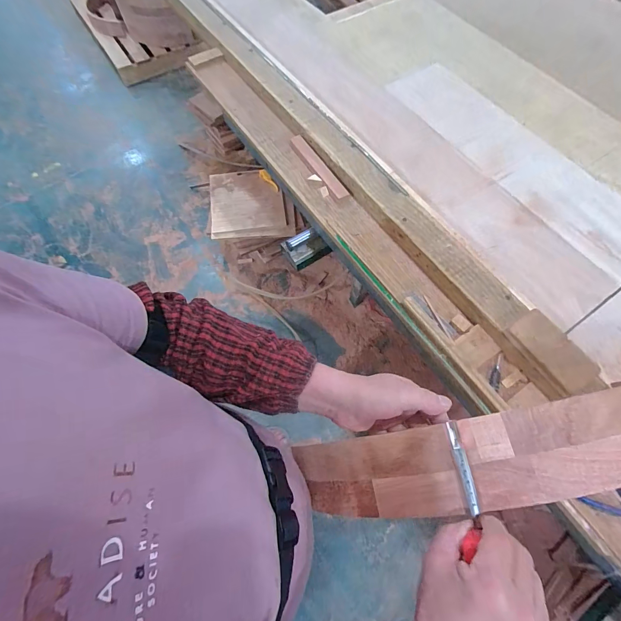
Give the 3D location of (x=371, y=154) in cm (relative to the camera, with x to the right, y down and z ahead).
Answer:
(14.9, -38.3, 82.6)

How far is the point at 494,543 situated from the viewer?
0.279 metres

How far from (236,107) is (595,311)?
1002mm

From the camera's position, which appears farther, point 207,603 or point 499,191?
point 499,191

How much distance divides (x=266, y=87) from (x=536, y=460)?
3.343 feet

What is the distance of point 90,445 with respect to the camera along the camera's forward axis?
18.9cm

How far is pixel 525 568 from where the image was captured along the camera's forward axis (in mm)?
272

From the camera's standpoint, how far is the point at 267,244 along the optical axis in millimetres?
1510

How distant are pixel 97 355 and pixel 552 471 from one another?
16.29 inches

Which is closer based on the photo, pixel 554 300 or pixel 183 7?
pixel 554 300

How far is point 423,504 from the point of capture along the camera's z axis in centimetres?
35.0

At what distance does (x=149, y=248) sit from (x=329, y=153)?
115.4 centimetres

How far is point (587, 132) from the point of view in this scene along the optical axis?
3.033ft

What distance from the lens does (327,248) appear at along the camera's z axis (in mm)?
898

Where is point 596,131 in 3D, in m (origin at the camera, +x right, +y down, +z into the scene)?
(0.792, -0.497, 0.933)

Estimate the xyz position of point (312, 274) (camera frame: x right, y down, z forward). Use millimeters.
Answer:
(9, -171, 1620)

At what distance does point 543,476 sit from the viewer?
326 millimetres

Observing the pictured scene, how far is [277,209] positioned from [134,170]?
97.6 cm

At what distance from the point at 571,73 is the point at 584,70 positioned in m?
0.040

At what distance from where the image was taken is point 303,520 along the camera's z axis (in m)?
0.355

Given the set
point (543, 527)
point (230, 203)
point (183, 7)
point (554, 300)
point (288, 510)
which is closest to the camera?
point (288, 510)

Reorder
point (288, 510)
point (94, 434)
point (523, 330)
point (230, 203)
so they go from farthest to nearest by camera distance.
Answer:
point (230, 203)
point (523, 330)
point (288, 510)
point (94, 434)

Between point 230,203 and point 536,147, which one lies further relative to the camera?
point 230,203
